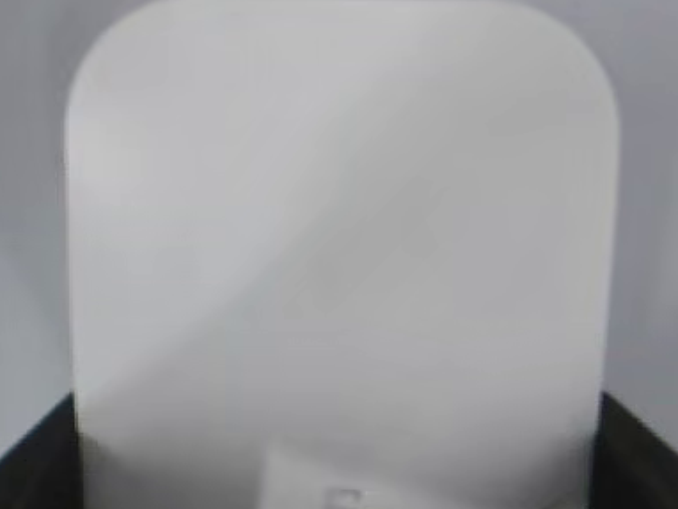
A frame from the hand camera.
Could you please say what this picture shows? It is a blurry close-up of a smooth, pale grey or white surface with rounded upper corners, set against a greyish background.
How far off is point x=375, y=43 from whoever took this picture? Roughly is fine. Approx. 9 cm
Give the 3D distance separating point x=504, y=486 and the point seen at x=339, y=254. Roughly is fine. Approx. 3 cm
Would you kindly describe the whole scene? A plain, pale panel-like shape with rounded top corners fills most of the view, with a soft diagonal change in shading across it. Dark areas appear at the lower left and lower right, and part of a lighter shape with a small grey mark is visible at the bottom. The background is a blurry grey.
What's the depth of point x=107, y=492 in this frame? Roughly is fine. Approx. 10 cm
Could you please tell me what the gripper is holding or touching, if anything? I can't tell from this blurry view whether the gripper is holding or touching anything.
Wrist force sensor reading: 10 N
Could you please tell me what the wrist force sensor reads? It reads 10 N.
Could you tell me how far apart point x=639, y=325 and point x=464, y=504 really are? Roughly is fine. Approx. 5 cm
